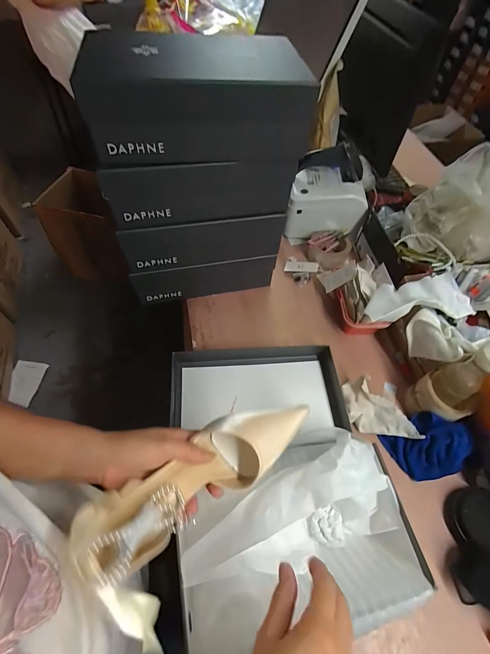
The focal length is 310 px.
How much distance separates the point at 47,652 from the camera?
9.28 inches

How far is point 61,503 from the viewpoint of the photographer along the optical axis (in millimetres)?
354

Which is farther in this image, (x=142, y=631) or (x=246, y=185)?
(x=246, y=185)

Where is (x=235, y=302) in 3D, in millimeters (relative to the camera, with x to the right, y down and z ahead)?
(-20, -52, 702)

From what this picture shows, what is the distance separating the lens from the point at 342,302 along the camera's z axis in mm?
636

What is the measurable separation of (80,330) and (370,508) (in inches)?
52.28

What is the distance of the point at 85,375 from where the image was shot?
4.429 ft

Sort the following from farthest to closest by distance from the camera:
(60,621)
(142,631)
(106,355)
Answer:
(106,355) → (60,621) → (142,631)

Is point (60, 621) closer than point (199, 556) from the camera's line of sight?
Yes

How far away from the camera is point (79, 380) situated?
133.7 centimetres

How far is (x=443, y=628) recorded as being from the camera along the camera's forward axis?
0.384m

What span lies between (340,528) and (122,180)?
597 mm

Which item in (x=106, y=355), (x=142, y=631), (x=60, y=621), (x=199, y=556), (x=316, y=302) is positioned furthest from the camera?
(x=106, y=355)

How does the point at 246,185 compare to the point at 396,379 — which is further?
the point at 396,379

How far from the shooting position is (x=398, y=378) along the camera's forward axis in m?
0.634

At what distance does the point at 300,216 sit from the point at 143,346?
0.967m

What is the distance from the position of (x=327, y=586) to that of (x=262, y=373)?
1.295 feet

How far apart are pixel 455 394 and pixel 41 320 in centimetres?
148.3

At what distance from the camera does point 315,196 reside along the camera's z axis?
0.733m

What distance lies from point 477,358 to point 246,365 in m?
0.378

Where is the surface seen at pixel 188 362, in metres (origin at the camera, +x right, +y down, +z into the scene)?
(-0.109, 0.071, 0.586)

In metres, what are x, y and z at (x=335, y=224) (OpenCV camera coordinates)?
(0.228, -0.254, 0.785)

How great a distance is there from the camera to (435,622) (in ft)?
1.270
